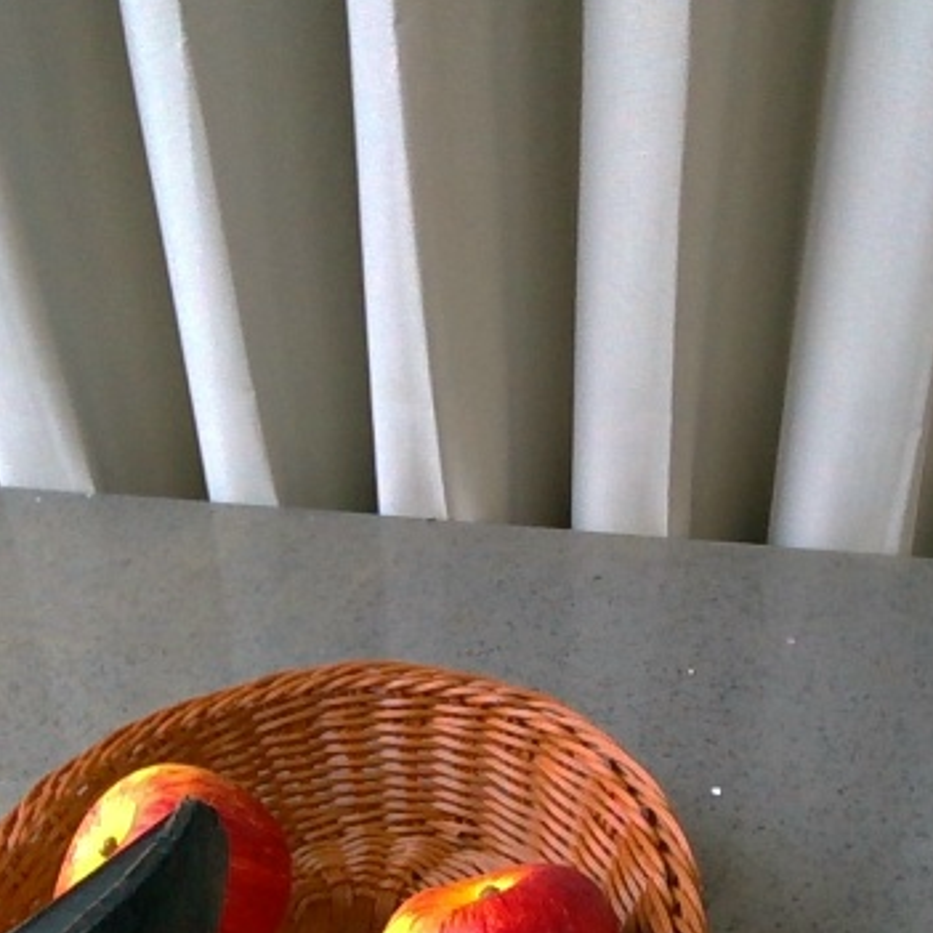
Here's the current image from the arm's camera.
the basket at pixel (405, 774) side relative to gripper (left/right) - left
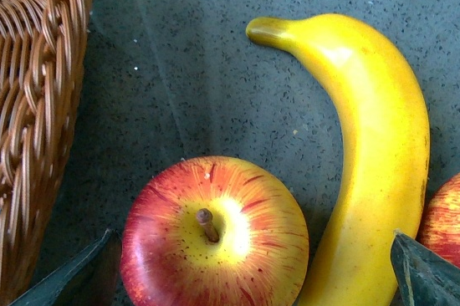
the banana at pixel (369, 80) side relative to gripper (left/right) - right
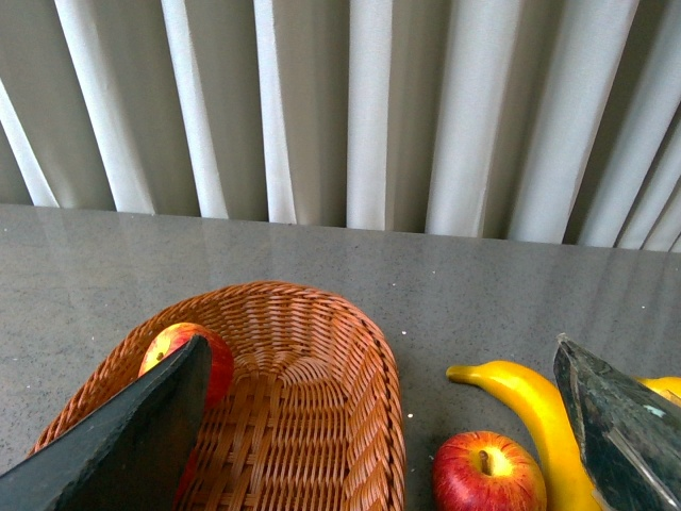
the banana at pixel (512, 382) side relative to gripper (left/right) - right
